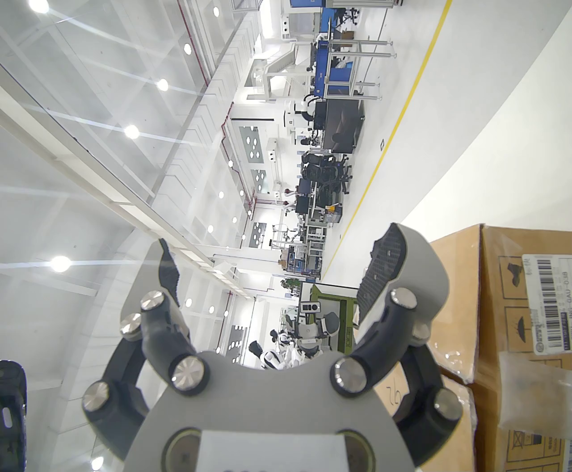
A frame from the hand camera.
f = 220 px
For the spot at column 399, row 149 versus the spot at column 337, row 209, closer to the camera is the spot at column 399, row 149.
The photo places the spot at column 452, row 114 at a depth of 4.6 feet.
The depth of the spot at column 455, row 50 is 4.4 feet.
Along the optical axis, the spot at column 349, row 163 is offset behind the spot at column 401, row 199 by 8.6 feet.
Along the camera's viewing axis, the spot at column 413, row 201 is 6.2 feet out.
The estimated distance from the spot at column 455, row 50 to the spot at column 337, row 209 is 12.2 feet.
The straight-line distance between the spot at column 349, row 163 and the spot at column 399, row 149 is 8.5 feet.
